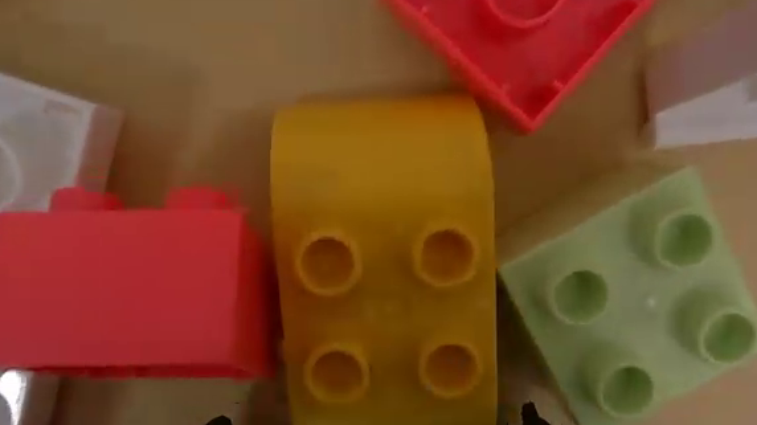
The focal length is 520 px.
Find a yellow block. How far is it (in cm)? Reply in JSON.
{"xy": [392, 282], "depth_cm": 7.4}
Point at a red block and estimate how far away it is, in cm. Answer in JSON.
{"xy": [122, 293], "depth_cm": 6.6}
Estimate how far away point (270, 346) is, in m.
0.083
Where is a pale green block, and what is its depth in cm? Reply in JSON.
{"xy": [638, 295], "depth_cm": 7.6}
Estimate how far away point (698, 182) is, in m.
0.075
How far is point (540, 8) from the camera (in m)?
0.079
